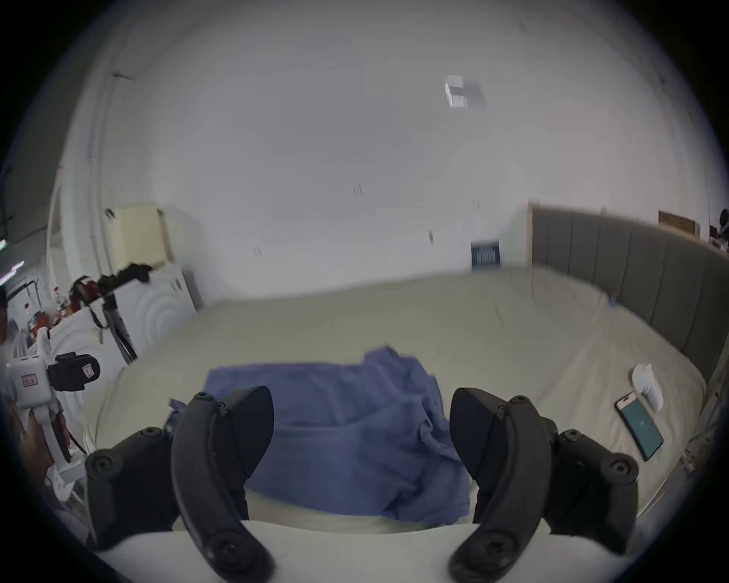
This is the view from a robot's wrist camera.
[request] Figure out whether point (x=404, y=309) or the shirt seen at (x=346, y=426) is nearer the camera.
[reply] The shirt seen at (x=346, y=426)
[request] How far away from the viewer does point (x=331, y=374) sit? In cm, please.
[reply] 45.4 cm
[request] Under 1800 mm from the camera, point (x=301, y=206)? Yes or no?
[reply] Yes
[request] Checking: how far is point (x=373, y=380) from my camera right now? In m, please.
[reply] 0.381 m
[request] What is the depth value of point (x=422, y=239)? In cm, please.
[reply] 106.5 cm
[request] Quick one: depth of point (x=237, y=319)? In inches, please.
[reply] 35.1 in
